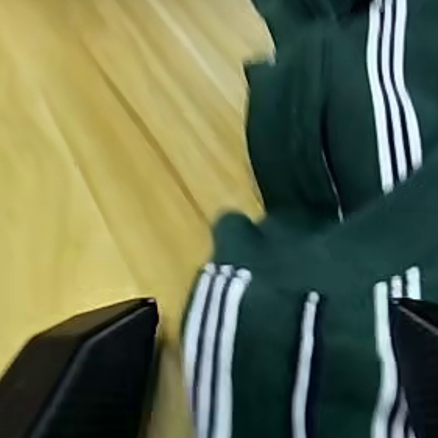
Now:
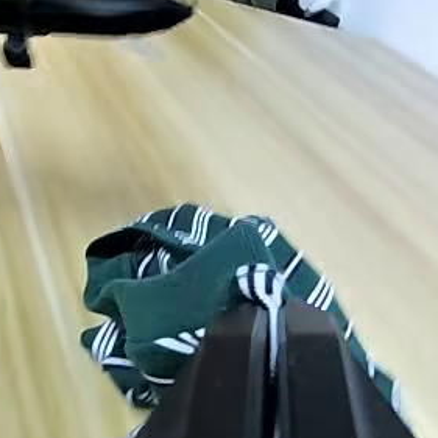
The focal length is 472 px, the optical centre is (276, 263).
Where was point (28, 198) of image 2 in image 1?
out of view
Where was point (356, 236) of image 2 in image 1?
out of view
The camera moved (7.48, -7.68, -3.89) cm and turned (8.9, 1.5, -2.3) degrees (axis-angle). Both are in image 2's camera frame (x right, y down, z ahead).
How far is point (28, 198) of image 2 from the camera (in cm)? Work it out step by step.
In image 1: out of view, so can't triangulate
Depth ~ 29.1 cm
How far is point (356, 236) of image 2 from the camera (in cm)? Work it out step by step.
In image 1: out of view, so can't triangulate
Depth ~ 37.9 cm
